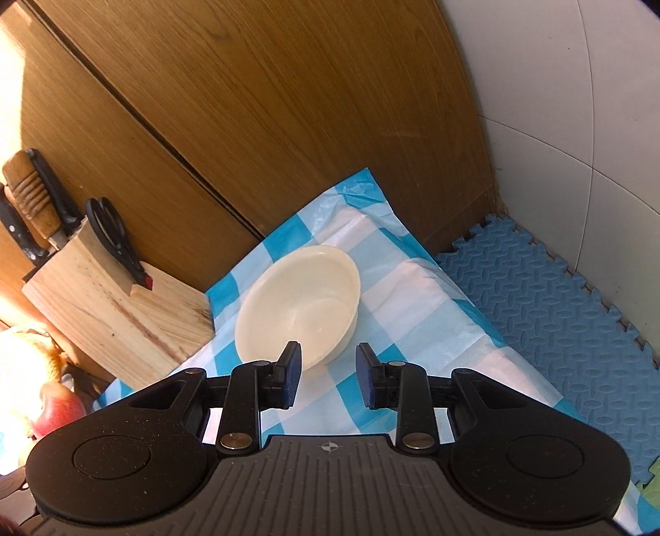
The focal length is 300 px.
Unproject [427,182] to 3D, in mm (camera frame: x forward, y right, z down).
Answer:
(428, 148, -143)

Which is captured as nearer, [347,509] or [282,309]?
[347,509]

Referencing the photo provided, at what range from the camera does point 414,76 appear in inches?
12.45

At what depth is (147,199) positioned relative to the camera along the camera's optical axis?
29.4 cm

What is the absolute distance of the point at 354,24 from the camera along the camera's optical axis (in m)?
0.25

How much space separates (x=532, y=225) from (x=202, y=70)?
564mm

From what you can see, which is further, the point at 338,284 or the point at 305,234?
the point at 305,234

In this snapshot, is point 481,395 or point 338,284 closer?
point 481,395

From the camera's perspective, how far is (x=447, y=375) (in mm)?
188

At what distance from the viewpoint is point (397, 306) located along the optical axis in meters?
0.24

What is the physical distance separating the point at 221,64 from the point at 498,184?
1.615 feet

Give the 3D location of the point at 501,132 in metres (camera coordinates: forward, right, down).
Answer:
(0.382, 0.266, -0.226)

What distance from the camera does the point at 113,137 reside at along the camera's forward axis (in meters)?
0.24

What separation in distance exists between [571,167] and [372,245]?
0.30m

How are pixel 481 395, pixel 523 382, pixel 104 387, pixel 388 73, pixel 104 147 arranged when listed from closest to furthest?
1. pixel 481 395
2. pixel 523 382
3. pixel 104 147
4. pixel 388 73
5. pixel 104 387

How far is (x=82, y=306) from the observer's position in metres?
0.25

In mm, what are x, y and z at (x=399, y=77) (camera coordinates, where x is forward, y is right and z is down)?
(311, 86, -245)

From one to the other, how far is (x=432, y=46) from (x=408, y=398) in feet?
1.34

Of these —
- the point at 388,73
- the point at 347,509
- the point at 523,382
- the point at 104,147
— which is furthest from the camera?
the point at 388,73

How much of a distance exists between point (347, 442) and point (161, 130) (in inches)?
12.54

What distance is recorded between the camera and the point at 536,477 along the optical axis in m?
0.04

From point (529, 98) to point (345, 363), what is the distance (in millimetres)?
382

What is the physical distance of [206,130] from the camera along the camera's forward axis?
0.27 metres
